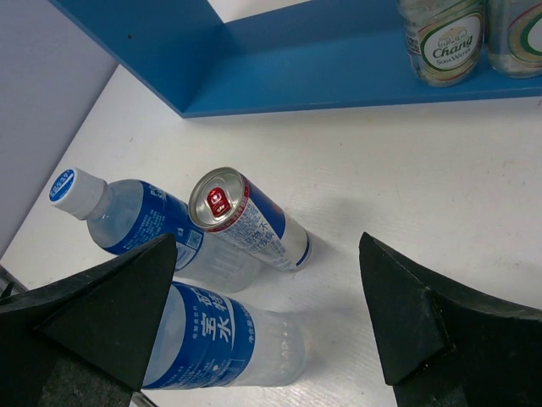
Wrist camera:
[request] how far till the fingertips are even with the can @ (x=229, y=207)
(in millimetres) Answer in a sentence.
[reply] Looking down the gripper's axis, the fingertips are behind the can @ (x=229, y=207) by 71 mm.
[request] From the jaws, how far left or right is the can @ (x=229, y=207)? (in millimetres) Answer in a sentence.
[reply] The side-to-side move that centers the gripper on the can @ (x=229, y=207) is 31 mm to the left.
